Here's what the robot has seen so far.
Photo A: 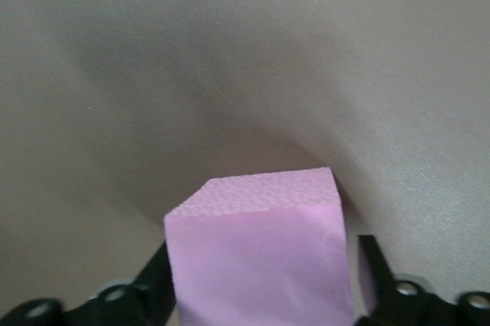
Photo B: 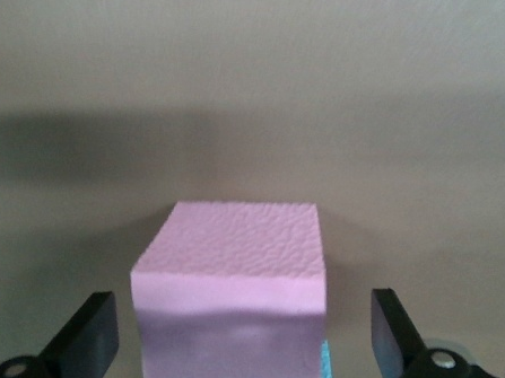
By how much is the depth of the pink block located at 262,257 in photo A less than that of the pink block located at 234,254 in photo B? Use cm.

3.0 cm

